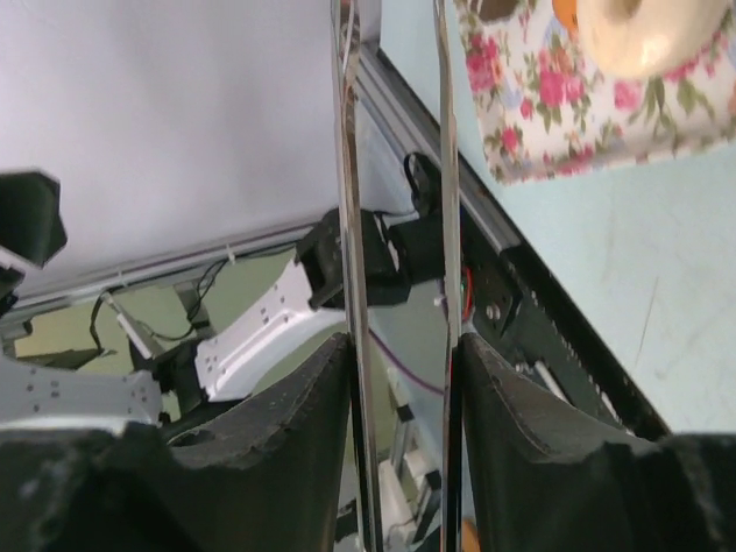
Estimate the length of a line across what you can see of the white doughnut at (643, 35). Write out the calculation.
Actual size ~ 5.6 cm
Edge pixels: (580, 39), (709, 39)
Size in pixels = 709 - 580 = 129 px
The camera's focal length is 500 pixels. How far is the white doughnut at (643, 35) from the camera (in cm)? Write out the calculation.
Depth = focal length * actual size / size in pixels = 500 * 5.6 / 129 = 21.7 cm
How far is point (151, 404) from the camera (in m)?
0.535
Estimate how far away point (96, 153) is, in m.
0.606
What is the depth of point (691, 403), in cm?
27.9
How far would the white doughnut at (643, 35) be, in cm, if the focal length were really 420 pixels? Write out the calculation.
Depth = focal length * actual size / size in pixels = 420 * 5.6 / 129 = 18.2 cm
